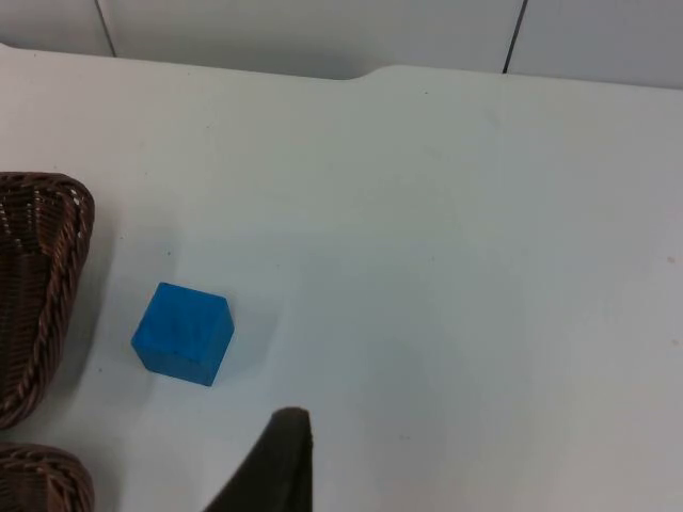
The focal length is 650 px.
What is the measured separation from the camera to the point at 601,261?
529 millimetres

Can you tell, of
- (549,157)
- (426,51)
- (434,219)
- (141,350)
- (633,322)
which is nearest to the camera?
(141,350)

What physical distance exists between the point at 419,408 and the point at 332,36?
0.37 m

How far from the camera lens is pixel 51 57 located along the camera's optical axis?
0.64m

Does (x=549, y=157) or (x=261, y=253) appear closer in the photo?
(x=261, y=253)

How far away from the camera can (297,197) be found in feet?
1.82

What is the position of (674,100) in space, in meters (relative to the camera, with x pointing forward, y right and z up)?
(0.627, 0.320, 0.166)

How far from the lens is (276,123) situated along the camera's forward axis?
0.60 m

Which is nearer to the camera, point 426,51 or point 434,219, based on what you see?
point 434,219

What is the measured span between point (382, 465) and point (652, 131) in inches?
15.90

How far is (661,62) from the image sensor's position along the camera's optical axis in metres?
0.61

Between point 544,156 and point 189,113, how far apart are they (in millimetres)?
326

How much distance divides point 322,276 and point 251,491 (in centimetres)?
43.4

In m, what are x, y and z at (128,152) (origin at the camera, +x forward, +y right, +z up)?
(0.578, -0.187, 0.108)

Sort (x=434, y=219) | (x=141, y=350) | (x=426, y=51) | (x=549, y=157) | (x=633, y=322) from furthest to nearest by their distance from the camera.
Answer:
(x=426, y=51) > (x=549, y=157) > (x=434, y=219) > (x=633, y=322) > (x=141, y=350)

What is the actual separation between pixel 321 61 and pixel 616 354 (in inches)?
15.40

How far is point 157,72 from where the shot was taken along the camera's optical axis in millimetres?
632

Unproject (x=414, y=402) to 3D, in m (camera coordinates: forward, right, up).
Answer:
(0.461, 0.053, -0.091)

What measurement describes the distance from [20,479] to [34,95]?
1.253 ft

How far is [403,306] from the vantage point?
0.50m

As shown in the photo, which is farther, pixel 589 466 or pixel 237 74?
pixel 237 74

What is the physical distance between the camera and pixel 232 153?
58.1 centimetres

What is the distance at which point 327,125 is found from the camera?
60.1cm
